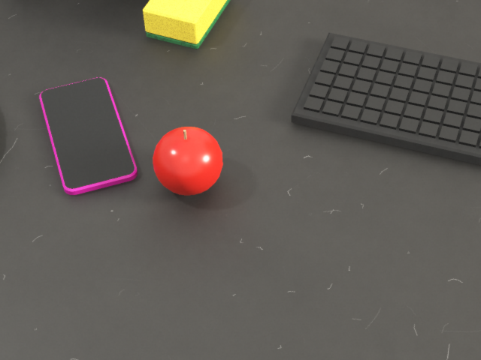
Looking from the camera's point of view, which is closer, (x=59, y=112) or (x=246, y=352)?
(x=246, y=352)

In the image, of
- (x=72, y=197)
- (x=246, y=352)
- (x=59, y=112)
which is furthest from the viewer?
(x=59, y=112)

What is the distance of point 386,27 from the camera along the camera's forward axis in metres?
1.05

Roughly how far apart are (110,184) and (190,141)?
0.313 ft

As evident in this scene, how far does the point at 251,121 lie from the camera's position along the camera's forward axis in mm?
966

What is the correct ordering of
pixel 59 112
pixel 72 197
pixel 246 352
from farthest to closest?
1. pixel 59 112
2. pixel 72 197
3. pixel 246 352

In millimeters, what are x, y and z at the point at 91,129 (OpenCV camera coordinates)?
(-146, -49, 955)

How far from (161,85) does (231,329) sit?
1.005ft

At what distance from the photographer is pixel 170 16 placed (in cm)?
102.2

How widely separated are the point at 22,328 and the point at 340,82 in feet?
1.29

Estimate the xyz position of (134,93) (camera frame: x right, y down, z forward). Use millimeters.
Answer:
(-109, -89, 999)

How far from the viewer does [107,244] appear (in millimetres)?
870

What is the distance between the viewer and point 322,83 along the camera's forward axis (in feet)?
3.20

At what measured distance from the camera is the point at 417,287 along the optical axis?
82.8cm

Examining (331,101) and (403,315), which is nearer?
(403,315)

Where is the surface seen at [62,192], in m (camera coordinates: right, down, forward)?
(-0.166, 0.012, 0.913)

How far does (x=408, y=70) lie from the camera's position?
0.98 metres

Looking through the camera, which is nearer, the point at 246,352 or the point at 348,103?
the point at 246,352

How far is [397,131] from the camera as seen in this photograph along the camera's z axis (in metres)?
0.93

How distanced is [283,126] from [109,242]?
212mm

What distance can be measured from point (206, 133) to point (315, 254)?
0.482 feet

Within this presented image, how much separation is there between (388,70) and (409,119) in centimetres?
7.2

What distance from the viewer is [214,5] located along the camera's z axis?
1051 millimetres
